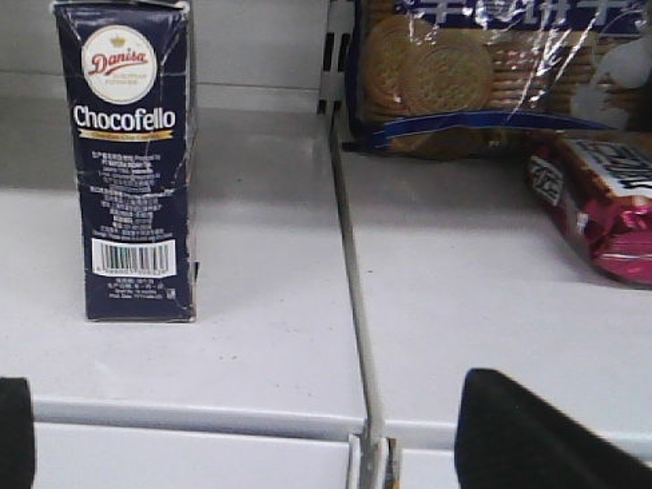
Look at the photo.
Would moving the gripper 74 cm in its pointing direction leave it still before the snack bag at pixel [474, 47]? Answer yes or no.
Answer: no
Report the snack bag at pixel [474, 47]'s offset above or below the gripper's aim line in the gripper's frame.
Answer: up 4.5 cm
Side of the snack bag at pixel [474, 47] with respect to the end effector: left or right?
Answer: right
